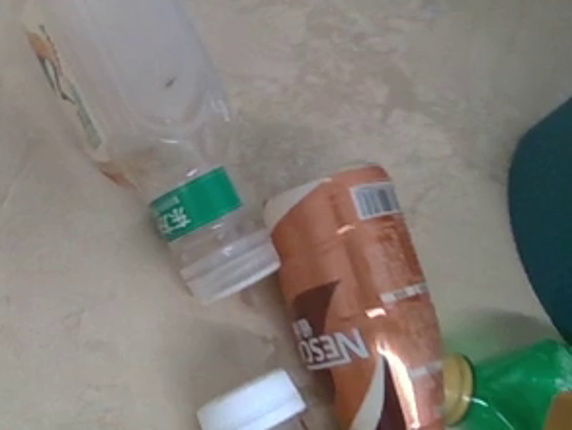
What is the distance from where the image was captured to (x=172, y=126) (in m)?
0.302

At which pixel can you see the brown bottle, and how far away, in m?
(369, 317), 0.314 m

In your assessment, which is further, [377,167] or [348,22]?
[348,22]

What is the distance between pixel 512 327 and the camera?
0.425m

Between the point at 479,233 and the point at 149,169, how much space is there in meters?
0.211

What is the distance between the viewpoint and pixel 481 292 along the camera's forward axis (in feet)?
1.392

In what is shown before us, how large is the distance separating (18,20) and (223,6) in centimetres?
11.9

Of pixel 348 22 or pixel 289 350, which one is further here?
pixel 348 22

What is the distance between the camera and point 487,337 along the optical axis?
1.358 ft

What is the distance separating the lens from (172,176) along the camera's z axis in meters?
0.308

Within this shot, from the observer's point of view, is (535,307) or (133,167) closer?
(133,167)

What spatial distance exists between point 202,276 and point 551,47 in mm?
349

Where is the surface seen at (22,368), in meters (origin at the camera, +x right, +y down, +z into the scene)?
(-0.102, 0.060, 0.288)

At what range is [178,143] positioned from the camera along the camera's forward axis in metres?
0.304

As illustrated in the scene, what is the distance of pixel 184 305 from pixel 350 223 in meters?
0.080

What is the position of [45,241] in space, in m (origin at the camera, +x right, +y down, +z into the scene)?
(-0.102, 0.012, 0.313)

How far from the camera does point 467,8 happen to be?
0.527m

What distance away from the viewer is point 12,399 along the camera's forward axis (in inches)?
11.10
